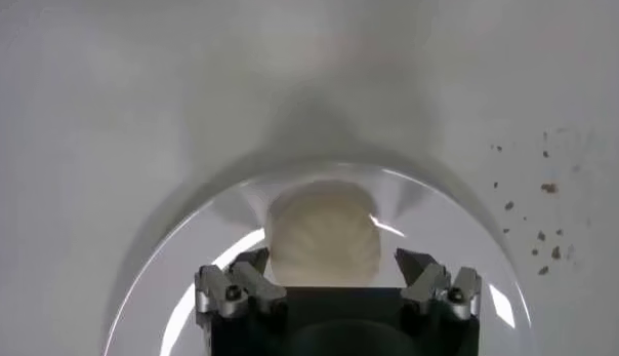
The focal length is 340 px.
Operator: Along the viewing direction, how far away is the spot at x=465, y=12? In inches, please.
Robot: 10.7
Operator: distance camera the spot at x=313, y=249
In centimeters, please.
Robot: 22.5
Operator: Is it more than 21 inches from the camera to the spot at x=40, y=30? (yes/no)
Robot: No.
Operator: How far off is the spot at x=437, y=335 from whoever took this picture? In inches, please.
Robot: 5.4
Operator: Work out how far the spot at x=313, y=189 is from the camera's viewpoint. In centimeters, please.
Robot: 24.4
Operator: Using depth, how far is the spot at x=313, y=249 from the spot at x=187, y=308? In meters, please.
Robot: 0.103
